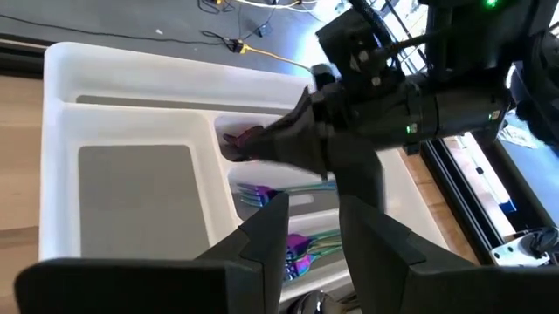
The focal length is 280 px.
Depth estimate for the point at (x=71, y=152), please. In m, please.

0.23 m.

Which has the lower depth value, the point at (x=212, y=215) or the point at (x=41, y=17)?

The point at (x=212, y=215).

From where this photo was taken, how far away is the point at (x=81, y=21) in m?

1.50 m.

whats closer to the camera the point at (x=175, y=154) or the point at (x=82, y=15)

The point at (x=175, y=154).

How far is it from the point at (x=302, y=24) over to the point at (x=212, y=215) in m?

2.82 m.

What's the spatial distance between the point at (x=41, y=17) and the point at (x=82, y=15) in m?

0.19 m.

From where this photo was taken, how far away is the point at (x=302, y=24) in m?

2.72 m.

Distance from the point at (x=71, y=152) to the point at (x=175, y=154) in m?

0.09 m.

